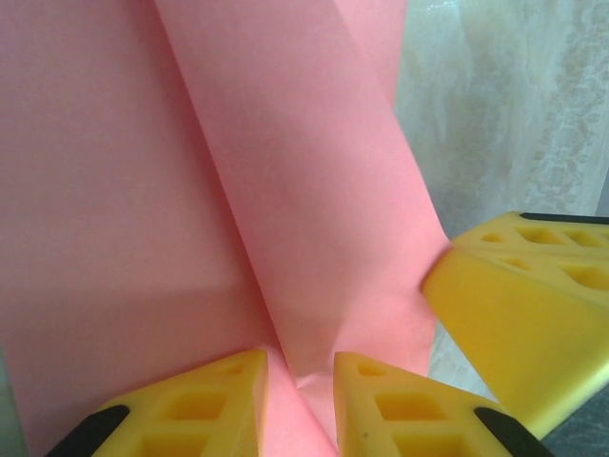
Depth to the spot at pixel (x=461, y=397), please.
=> about 2.6 inches
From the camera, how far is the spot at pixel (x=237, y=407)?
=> about 2.5 inches
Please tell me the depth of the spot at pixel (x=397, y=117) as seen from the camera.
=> about 4.6 inches
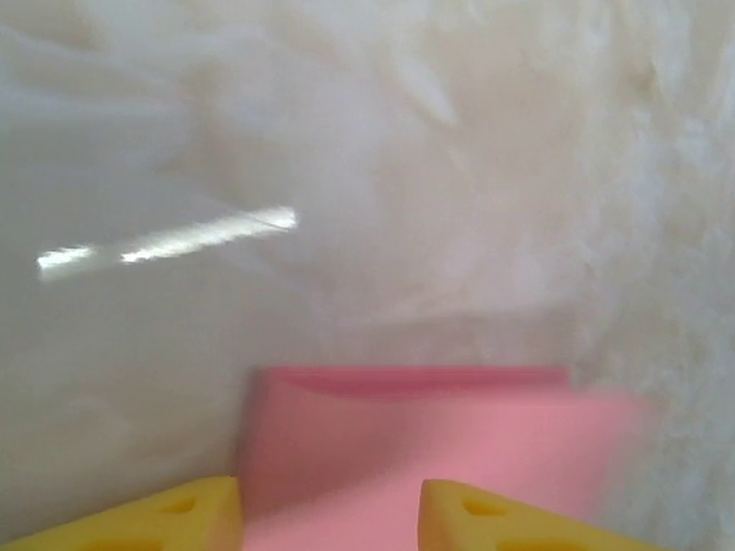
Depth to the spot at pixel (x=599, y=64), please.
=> about 6.0 inches
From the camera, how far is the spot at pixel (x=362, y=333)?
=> about 4.3 inches
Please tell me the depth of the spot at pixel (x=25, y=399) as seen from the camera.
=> about 2.8 inches
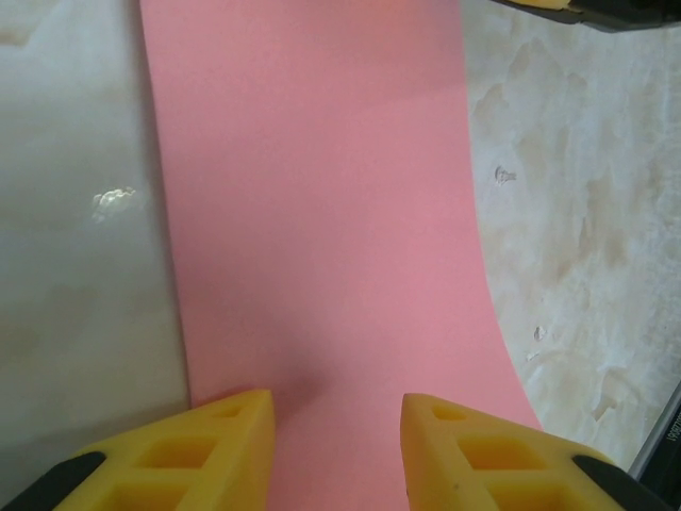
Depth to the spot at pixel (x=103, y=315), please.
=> about 2.9 inches
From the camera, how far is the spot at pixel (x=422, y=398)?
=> about 3.4 inches
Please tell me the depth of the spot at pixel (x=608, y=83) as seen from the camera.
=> about 7.8 inches
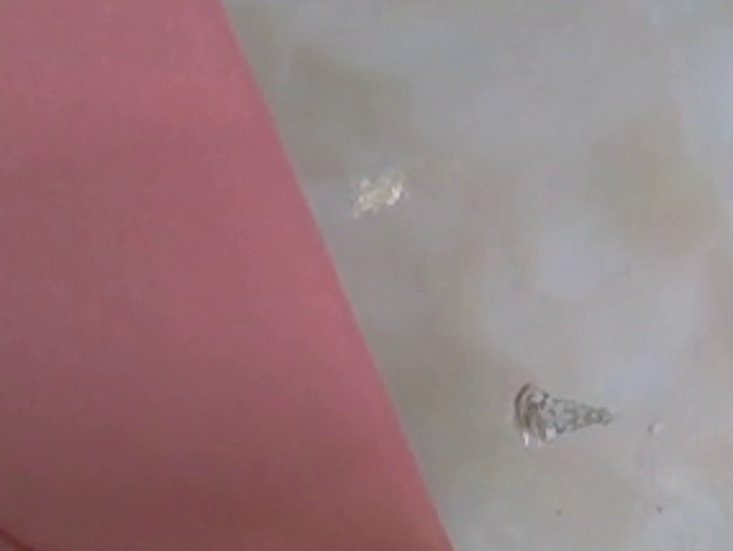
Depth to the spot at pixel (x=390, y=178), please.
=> about 3.7 inches
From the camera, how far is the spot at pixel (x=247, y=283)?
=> about 3.3 inches
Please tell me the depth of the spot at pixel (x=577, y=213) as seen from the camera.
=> about 4.1 inches
